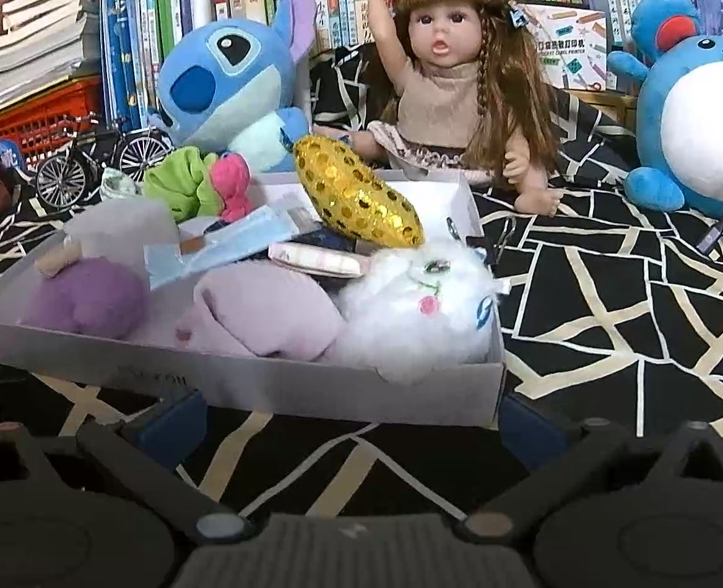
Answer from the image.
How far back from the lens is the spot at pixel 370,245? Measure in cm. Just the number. 23
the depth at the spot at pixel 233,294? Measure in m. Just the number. 0.19
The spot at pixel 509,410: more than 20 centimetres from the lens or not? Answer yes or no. no
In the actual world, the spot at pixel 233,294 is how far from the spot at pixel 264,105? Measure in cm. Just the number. 26
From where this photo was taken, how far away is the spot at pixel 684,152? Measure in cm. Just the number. 32
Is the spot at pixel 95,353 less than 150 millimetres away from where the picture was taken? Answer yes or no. no
